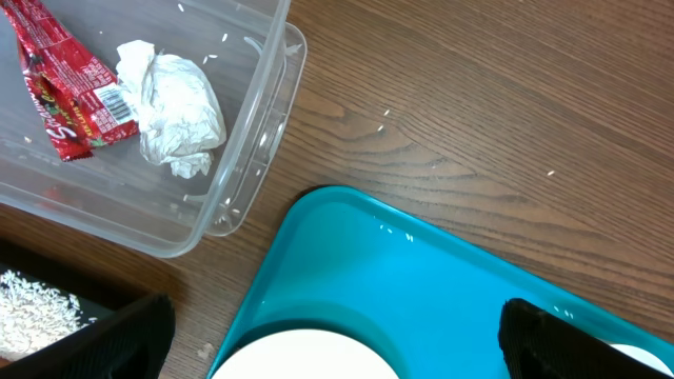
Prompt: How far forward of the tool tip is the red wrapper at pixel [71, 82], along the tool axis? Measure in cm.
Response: about 19.5 centimeters

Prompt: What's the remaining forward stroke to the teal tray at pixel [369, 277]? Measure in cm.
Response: about 17.0 centimeters

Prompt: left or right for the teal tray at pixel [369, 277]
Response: right

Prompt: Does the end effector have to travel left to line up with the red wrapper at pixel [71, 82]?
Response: yes

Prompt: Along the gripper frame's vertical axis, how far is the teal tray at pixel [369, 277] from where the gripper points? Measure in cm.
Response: down: 13.2 centimeters

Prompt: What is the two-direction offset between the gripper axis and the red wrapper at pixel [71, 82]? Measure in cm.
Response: left: 20.2 centimeters and up: 3.3 centimeters

